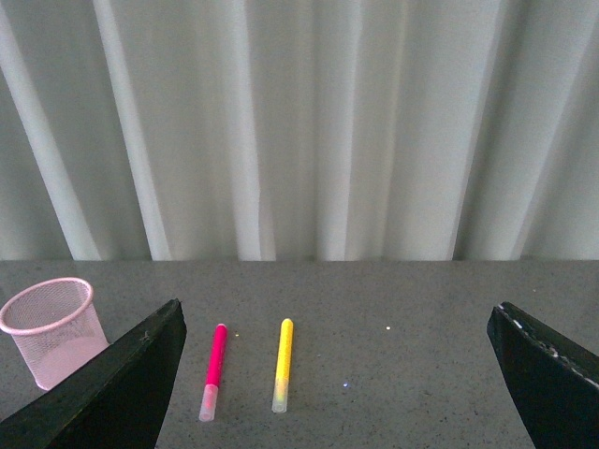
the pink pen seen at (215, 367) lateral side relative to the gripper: left
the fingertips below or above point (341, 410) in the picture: above
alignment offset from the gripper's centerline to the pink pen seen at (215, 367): 11 cm to the left, then 28 cm down
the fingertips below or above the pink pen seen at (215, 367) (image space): above
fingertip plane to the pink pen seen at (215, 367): 21 cm
